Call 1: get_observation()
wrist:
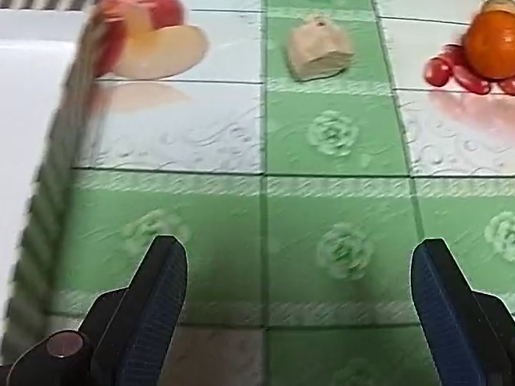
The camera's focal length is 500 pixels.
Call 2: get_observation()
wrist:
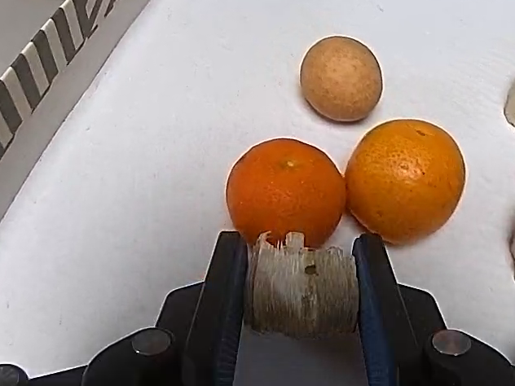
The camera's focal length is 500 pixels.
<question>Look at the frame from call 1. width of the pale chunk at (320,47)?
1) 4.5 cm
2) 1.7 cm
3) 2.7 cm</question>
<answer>3</answer>
